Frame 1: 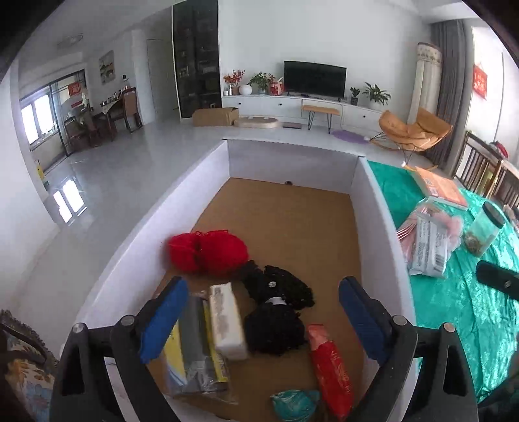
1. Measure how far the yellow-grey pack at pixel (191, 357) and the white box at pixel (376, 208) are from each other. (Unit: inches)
I get 11.1 in.
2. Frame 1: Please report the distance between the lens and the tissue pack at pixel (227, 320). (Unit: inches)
I'd say 6.6 in.
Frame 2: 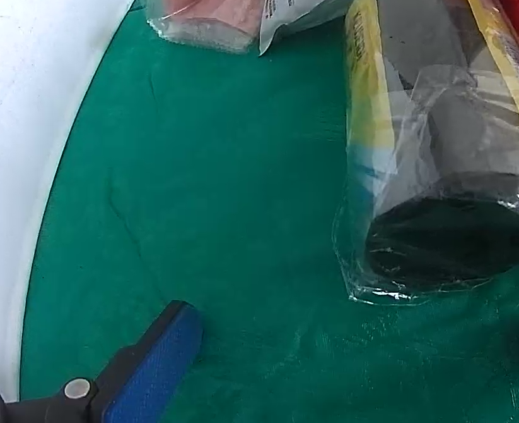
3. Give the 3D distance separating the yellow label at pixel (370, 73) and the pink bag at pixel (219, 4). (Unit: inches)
Around 5.1 in.
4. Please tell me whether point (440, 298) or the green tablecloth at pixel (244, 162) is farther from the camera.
Looks like the green tablecloth at pixel (244, 162).
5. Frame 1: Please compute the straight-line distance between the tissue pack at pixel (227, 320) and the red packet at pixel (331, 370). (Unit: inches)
They're about 4.6 in apart.
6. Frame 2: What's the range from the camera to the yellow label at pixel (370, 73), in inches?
Maybe 3.9 in.
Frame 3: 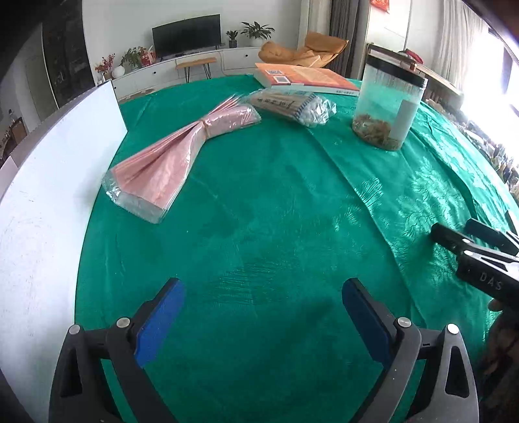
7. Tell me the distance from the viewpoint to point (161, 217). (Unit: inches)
That's 5.6 in.
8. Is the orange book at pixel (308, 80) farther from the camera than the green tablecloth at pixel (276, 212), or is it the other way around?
The orange book is the more distant one.
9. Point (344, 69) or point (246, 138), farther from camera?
Point (344, 69), it's more distant.
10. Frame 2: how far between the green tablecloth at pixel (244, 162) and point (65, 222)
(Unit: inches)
Around 3.4 in, point to point.
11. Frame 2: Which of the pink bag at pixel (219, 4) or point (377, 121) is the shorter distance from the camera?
Point (377, 121), by the look of it.
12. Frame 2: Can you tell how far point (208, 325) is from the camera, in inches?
Roughly 4.7 in from the viewpoint.
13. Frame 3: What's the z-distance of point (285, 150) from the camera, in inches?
It's 7.7 in away.
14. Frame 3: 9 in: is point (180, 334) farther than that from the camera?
No.
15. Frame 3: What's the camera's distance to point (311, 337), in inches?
Close to 3.9 in.
